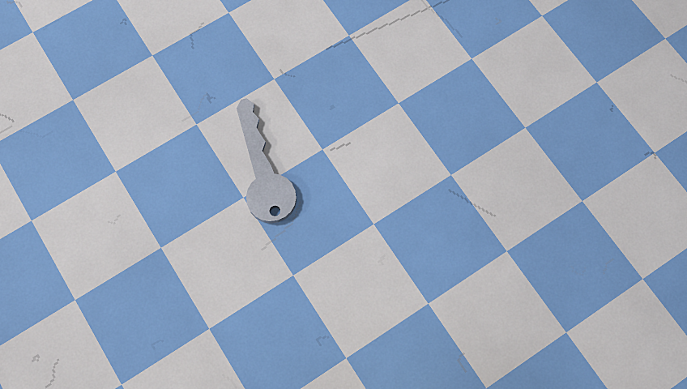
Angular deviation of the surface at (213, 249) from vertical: 90 degrees
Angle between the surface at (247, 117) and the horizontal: 0 degrees
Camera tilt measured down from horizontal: 73 degrees
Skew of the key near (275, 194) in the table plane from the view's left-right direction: 65 degrees
